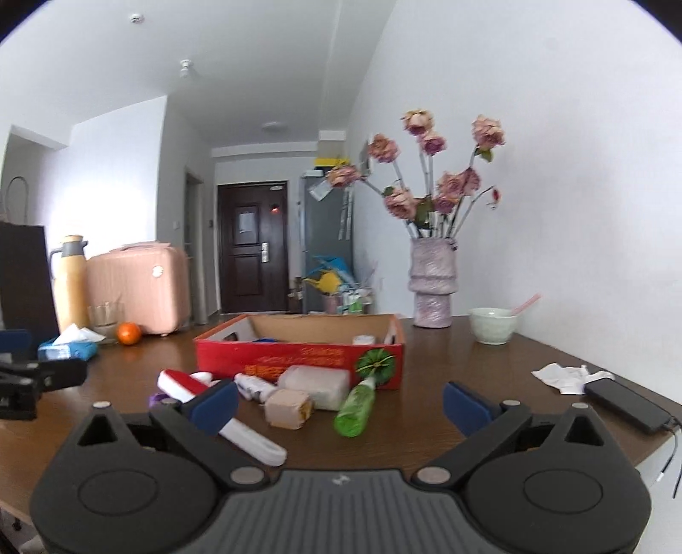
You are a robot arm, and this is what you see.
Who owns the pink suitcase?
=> Can't tell from the photo.
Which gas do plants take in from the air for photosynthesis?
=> Carbon dioxide.
Please compare the green bottle @ x=356, y=407 and the red cardboard box @ x=299, y=358 and say which is nearer to the camera.
=> the green bottle
Is the point at x=466, y=425 farther from the camera than the translucent white bottle @ x=318, y=384? Reply YES or NO.
=> NO
Do you think the beige block @ x=288, y=408 or the white tube @ x=256, y=386 is closer to the camera?
=> the beige block
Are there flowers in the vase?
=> Yes, there are.
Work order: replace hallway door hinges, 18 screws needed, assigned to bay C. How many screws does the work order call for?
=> The work order calls for 18 screws.
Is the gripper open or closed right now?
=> Open.
